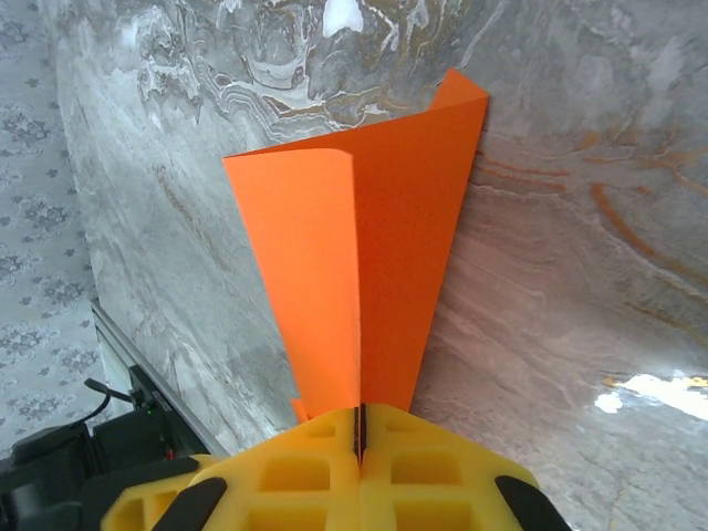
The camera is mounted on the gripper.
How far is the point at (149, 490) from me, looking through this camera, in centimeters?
I'd say 15.1 cm.
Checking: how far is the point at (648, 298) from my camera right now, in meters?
It's about 0.100 m away.
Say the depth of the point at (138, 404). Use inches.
About 19.3 in.
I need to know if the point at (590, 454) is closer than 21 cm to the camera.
yes
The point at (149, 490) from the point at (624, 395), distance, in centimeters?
Straight line: 15.5 cm.
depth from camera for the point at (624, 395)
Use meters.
That's 0.109 m.
